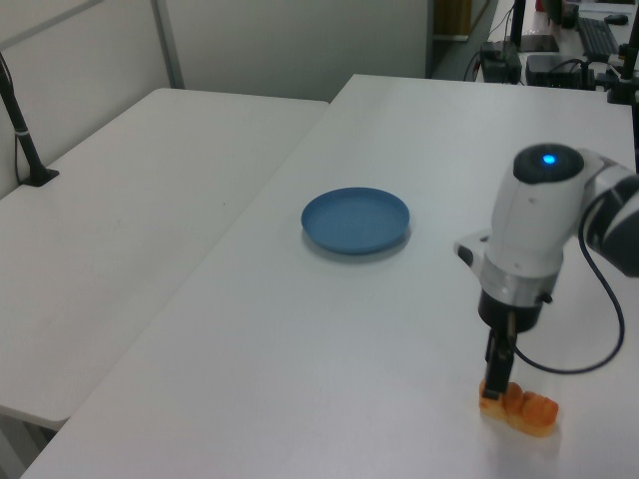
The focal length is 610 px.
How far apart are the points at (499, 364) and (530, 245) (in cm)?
17.1
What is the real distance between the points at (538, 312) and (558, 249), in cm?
10.9
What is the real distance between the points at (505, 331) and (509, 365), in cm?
4.1
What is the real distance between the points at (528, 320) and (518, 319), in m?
0.014
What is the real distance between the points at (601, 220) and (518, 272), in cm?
10.2
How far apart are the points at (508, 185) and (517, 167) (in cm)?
2.1
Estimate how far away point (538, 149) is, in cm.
64.3
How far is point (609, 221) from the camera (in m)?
0.644
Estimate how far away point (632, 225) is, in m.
0.625
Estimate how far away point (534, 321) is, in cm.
74.4
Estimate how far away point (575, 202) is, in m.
0.625
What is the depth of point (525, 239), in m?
0.647
